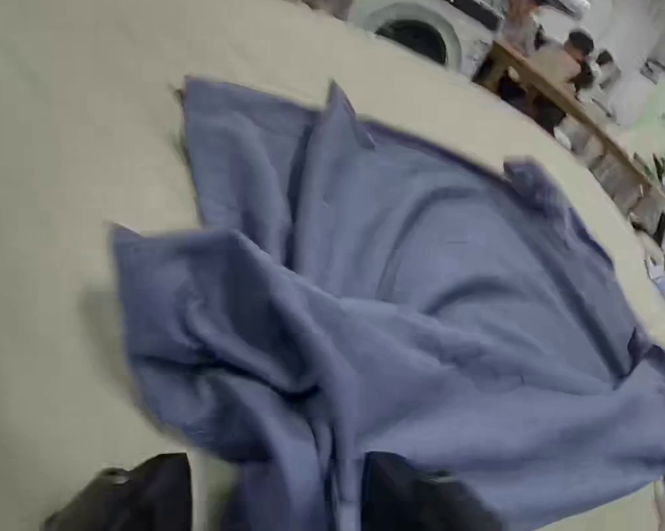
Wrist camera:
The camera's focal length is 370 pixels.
[request] From the camera, how far is the spot at (502, 115), in feet?
[reply] Its depth is about 2.9 feet.
[request] is the spot at (570, 89) more distant from the lens than the spot at (539, 145)
(Y/N)
[reply] Y
[request] What's farther from the viewpoint: the spot at (418, 9) or the spot at (531, 37)?
[reply] The spot at (531, 37) is further away.
[request] In this picture, how far from the camera is the spot at (441, 2), in feet?
[reply] It's 4.0 feet away.
